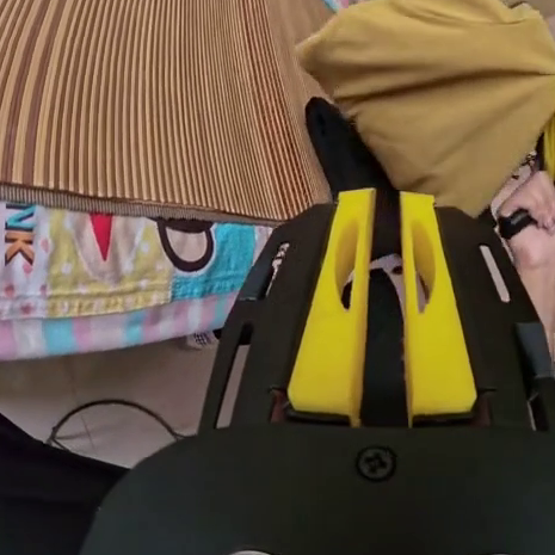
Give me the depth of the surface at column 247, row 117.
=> approximately 21.1 in
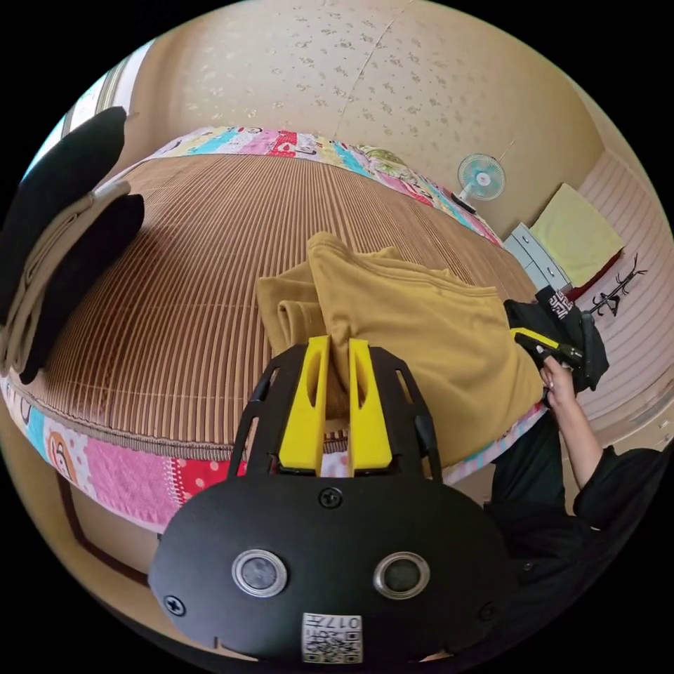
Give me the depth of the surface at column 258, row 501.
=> approximately 1.7 in
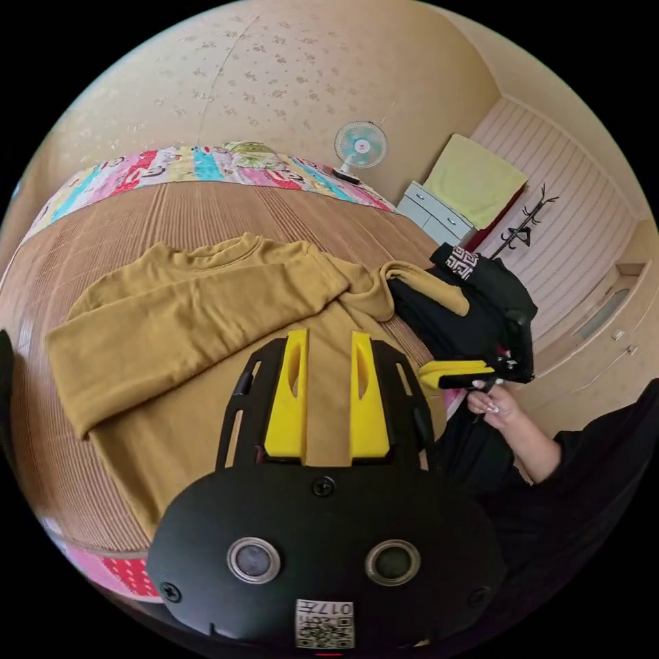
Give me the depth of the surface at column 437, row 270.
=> approximately 24.0 in
